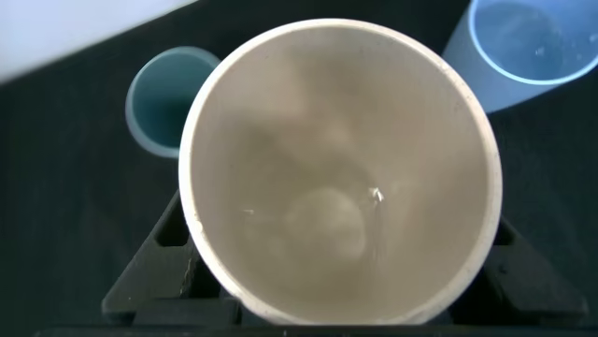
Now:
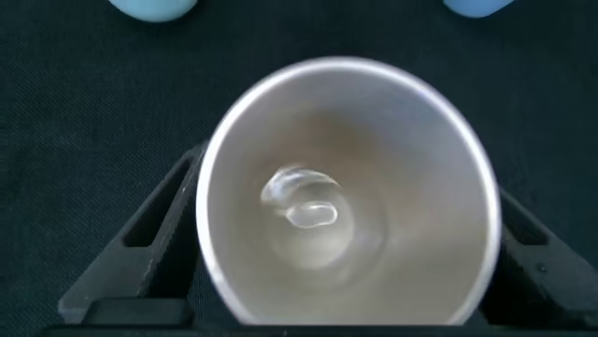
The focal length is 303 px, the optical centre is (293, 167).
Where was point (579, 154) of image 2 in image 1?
[560, 231]
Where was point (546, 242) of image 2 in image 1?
on the gripper
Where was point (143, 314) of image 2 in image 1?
on the gripper
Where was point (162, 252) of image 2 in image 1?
on the gripper
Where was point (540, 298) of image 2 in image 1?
on the gripper
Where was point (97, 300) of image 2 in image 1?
on the gripper
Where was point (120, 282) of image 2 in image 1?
on the gripper
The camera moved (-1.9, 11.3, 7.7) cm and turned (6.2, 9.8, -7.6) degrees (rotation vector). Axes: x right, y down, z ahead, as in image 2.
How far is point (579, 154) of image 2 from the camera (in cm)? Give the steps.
Same point in image 1: (560, 231)
Lens distortion: small
Corrected for the turn = (560, 231) rotated by (-6.2, -9.8, 7.6) degrees = (475, 285)
Disparity in y = 285 - 154 = 131 px
Pixels from centre = 285 - 167 = 118 px
Depth = (focal length * move down - pixels from centre * move ahead) / disparity = (303 * 11.3 - 118 * 7.7) / 131 = (3423.9 - 908.6) / 131 = 2515.3 / 131 = 19.2 cm
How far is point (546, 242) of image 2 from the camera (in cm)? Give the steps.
Same point in image 1: it moves with the camera, so can't triangulate
Depth by eye: about 7.9 cm
